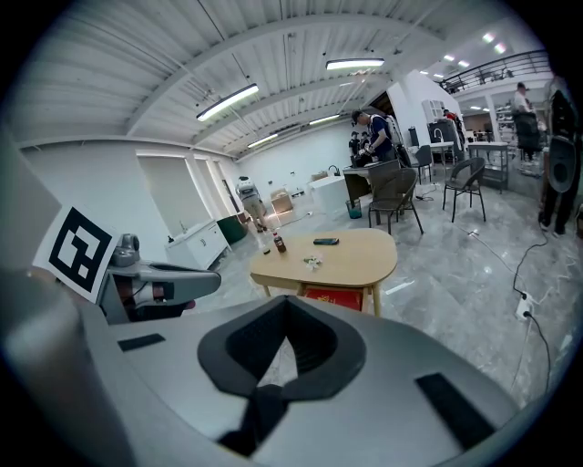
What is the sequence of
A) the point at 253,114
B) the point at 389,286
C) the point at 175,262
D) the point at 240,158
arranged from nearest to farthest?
the point at 389,286 < the point at 175,262 < the point at 253,114 < the point at 240,158

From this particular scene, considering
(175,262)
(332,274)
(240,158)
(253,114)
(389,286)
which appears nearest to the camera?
(332,274)

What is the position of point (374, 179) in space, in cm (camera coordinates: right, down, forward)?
(99.3, -58.7, 140.6)

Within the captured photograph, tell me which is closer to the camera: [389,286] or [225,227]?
[389,286]

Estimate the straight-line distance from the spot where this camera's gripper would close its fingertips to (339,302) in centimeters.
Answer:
55.9

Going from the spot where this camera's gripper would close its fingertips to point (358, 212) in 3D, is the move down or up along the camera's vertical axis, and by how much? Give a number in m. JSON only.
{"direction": "up", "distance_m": 0.328}

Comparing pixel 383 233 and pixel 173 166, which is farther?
pixel 173 166

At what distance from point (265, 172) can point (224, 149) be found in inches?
70.44

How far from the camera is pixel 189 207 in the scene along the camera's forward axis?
2728 millimetres

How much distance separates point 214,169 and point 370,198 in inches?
177.47

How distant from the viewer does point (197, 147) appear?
3.005 metres

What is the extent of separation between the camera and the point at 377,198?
1.428 meters

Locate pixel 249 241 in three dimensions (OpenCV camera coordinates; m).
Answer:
(-0.886, 0.254, 2.965)

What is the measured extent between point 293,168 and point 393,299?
5273 mm

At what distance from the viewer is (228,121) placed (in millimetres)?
2603

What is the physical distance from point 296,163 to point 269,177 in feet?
3.960

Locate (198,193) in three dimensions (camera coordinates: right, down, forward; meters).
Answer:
(-2.360, -0.927, 3.142)

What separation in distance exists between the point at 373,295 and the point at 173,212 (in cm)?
325.6

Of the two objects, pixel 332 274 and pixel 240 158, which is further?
pixel 240 158

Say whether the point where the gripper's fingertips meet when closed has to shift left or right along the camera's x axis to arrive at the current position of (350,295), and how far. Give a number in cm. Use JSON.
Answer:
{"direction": "right", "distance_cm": 27.7}

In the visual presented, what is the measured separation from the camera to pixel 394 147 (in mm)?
1488

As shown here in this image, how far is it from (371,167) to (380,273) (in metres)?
1.357

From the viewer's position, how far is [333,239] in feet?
2.861

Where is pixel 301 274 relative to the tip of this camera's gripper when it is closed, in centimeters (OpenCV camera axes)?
(7.0, 18.6, 61.5)

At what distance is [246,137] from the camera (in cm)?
416.7

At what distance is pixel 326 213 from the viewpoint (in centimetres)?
273.1

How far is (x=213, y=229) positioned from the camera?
248.3 centimetres
